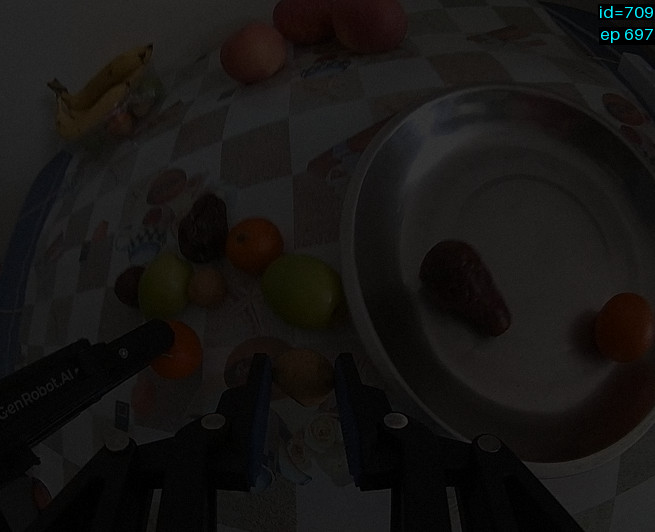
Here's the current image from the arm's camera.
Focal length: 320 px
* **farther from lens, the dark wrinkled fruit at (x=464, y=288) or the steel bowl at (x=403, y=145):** steel bowl
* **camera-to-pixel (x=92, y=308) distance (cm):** 25.0
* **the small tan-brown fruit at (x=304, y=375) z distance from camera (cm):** 12.1
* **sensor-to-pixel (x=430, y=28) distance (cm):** 27.4
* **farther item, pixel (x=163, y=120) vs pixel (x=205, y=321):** pixel (x=163, y=120)
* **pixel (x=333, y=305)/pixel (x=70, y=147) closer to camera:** pixel (x=333, y=305)
